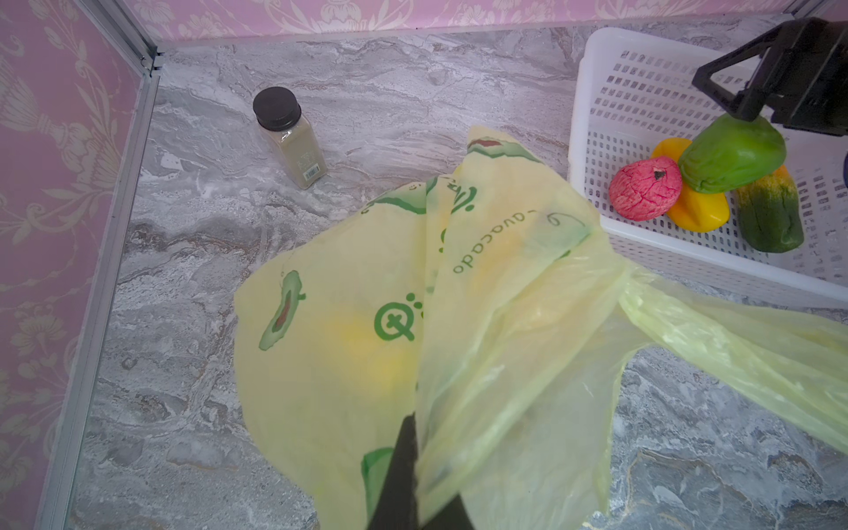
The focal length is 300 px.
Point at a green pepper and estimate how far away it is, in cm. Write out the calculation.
Position in the image: (737, 149)
Edges: (715, 121), (745, 184)
Size in pixels = √((745 − 715)² + (184 − 121)²) = 70 px
Physical size ≈ 7.1 cm
Depth = focal length × physical size / size in pixels = 300 × 7.1 / 70 = 30.4 cm
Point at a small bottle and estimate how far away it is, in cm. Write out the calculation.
Position in the image: (281, 118)
Edges: (274, 145), (310, 124)
Size in pixels = √((310 − 274)² + (145 − 124)²) = 42 px
Physical size ≈ 4.3 cm
Depth = focal length × physical size / size in pixels = 300 × 4.3 / 42 = 30.7 cm
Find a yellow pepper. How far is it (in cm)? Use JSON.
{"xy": [699, 212], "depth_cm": 34.7}
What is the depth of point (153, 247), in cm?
34.9
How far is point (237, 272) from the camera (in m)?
0.344
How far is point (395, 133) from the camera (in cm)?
42.2
